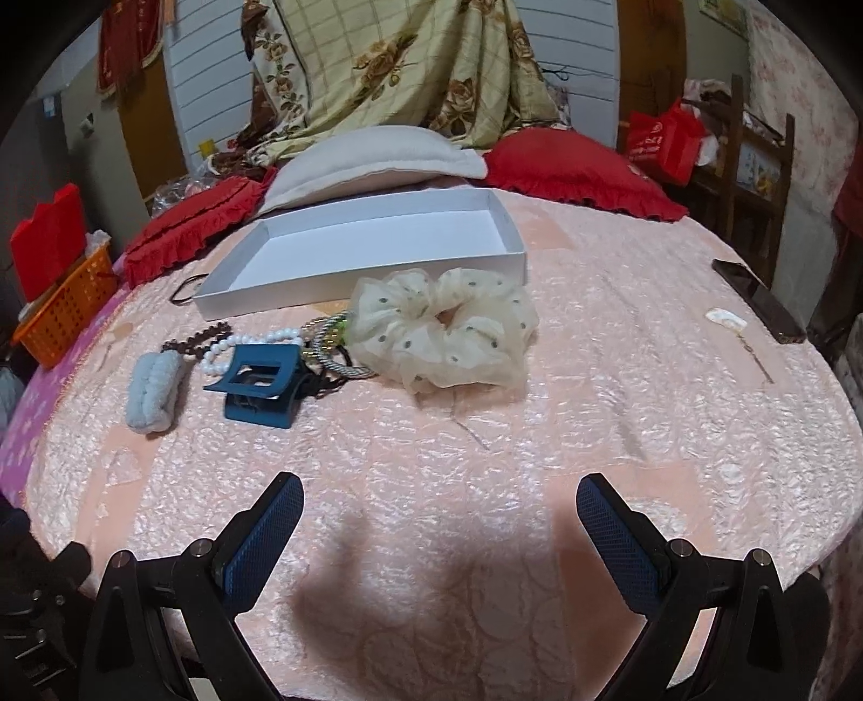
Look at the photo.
1. How much length does the cream dotted scrunchie @ column 426, row 334 have? Answer in centimetres. Return JSON.
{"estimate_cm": 12.6}
2. Which is closer to where the photo was taken from, the pink quilted bedspread @ column 438, row 568 or the cream dotted scrunchie @ column 426, row 334? Return JSON.
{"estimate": "pink quilted bedspread"}
3. What distance separates the white shallow box @ column 307, row 256 from the camera? Answer in centimetres. Return JSON.
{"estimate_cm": 35.7}
